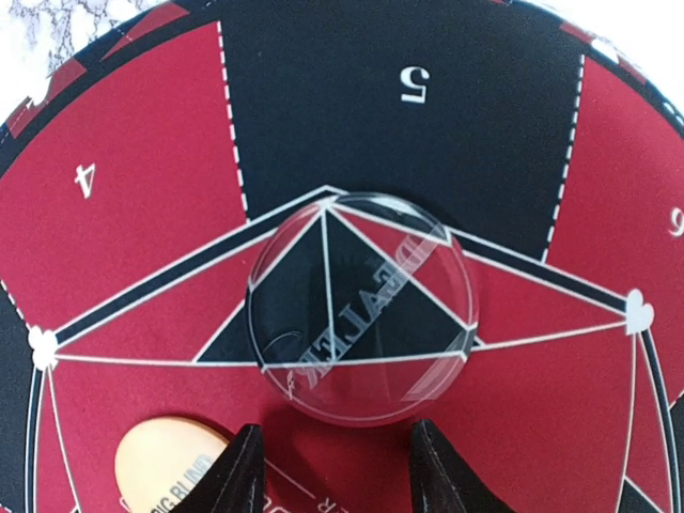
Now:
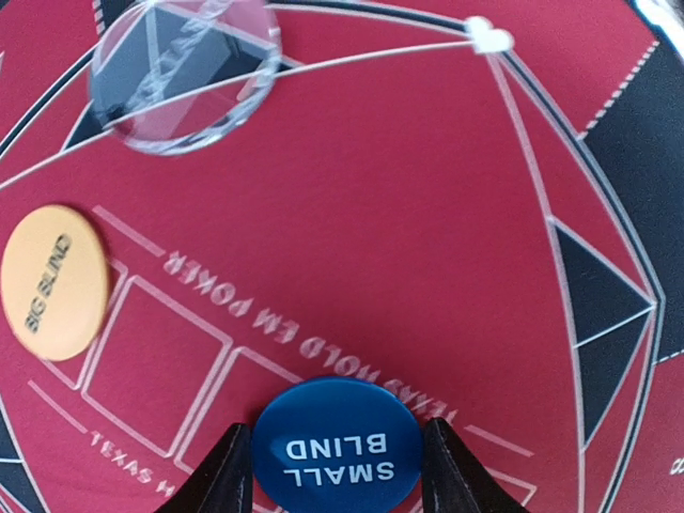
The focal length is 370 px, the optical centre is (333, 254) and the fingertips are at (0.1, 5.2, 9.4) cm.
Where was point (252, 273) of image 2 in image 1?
out of view
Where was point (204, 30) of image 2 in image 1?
[400, 286]
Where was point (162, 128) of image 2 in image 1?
[338, 395]
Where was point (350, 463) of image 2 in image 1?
out of view
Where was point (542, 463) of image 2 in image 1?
out of view
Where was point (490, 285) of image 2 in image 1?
out of view
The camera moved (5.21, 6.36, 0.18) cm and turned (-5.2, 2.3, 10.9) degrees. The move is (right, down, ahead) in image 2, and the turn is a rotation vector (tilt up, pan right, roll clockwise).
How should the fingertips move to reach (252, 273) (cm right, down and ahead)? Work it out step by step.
Match in image 1: out of view, so can't triangulate
Depth by eye ≈ 9.6 cm
Right of the camera = (x - centre x) × depth / focal length = (252 - 333) × 9.6 / 370 = -2.1 cm
Down from the camera = (y - centre y) × depth / focal length = (273 - 254) × 9.6 / 370 = 0.5 cm
Offset = (right, down, depth) - fingertips = (-2.1, 0.5, 9.6) - (0.1, 5.2, 9.4) = (-2.2, -4.7, 0.2) cm
Between the fingers? no
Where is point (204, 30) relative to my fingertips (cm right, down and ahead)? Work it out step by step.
Match in image 1: (400, 286)
Lens distortion: too large to triangulate
Depth by eye ≈ 9.4 cm
Right of the camera ≈ -3.9 cm
Down from the camera ≈ -6.8 cm
Offset = (right, down, depth) - fingertips = (-3.9, -6.8, 9.4) - (0.1, 5.2, 9.4) = (-4.0, -12.0, 0.0) cm
Between the fingers? no
